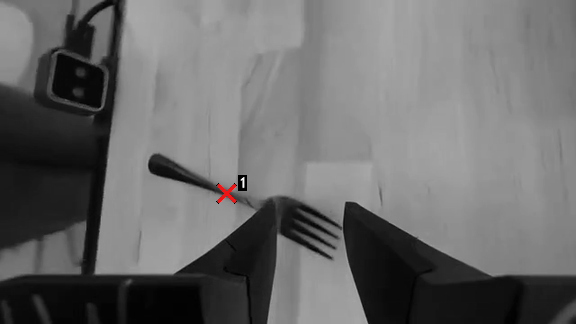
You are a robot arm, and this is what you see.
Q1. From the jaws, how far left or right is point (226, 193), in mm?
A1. Left 53 mm.

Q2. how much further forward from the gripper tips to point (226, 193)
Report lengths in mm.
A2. 91 mm.

